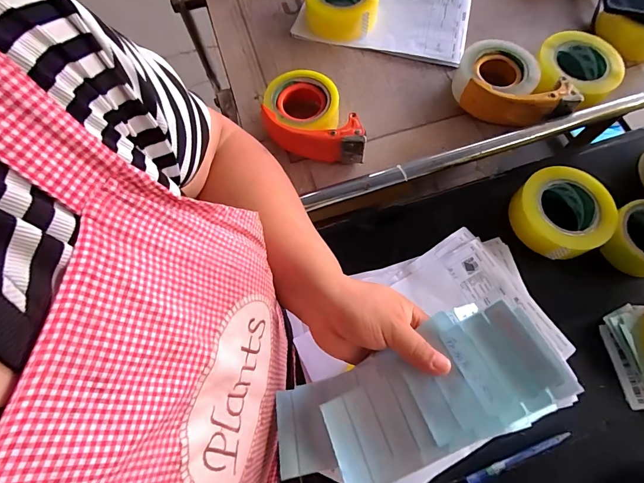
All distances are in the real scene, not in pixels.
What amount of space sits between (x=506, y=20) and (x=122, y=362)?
0.788 meters

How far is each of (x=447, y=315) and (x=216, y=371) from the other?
20.0 centimetres

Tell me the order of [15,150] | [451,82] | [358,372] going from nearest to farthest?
[15,150], [358,372], [451,82]

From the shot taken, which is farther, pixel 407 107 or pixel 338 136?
pixel 407 107

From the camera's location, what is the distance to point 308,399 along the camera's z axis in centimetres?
36.3

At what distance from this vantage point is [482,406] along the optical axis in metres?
0.283

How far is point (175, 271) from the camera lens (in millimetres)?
226

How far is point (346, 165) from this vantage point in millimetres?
522

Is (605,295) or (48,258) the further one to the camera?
(605,295)

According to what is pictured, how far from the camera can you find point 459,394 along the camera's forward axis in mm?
292

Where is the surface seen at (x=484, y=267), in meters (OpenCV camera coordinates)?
(0.225, 0.034, 0.485)

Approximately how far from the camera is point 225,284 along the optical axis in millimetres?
258

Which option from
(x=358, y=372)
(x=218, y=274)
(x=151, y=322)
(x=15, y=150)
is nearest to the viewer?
(x=15, y=150)

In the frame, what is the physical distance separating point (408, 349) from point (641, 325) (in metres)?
0.380

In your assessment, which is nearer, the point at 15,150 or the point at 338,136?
the point at 15,150

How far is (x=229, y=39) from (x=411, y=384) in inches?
24.26

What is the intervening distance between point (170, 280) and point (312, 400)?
211mm

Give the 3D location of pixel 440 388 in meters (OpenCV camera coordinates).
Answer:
(0.098, 0.120, 0.298)

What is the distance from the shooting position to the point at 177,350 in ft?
0.702

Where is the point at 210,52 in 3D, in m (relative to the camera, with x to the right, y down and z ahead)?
(-0.229, -0.392, 0.722)

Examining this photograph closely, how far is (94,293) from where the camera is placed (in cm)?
18.5

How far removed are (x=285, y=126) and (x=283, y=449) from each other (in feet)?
1.235

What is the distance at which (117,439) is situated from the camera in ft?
0.606
